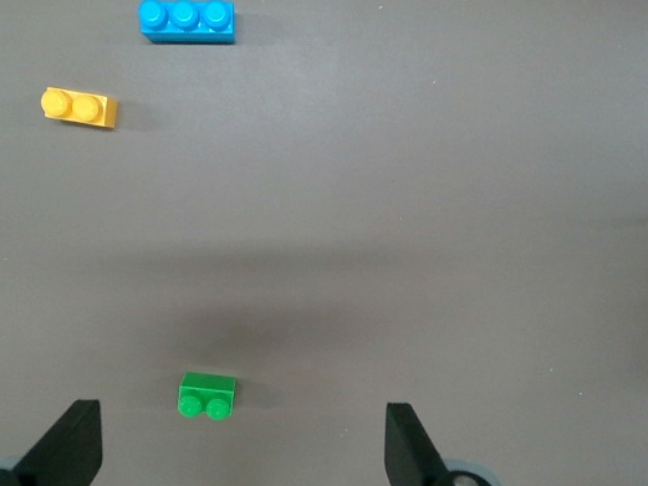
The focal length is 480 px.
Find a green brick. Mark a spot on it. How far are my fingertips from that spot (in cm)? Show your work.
Where the fingertips would meet: pixel (246, 412), depth ≈ 16.4 cm
Green brick: pixel (208, 395), depth ≈ 56.0 cm
Ahead = object depth - fingertip depth = 56.0 - 16.4 = 39.6 cm
Right of the fingertips ≈ -6.9 cm
Down from the fingertips ≈ 13.0 cm
Distance = √(ahead² + right² + down²) = √(39.6² + (-6.9)² + 13.0²) = 42.2 cm
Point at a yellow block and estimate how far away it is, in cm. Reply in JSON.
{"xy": [80, 108], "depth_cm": 48.6}
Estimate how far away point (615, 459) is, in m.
0.620
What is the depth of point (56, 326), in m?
0.575
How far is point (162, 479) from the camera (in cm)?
61.2
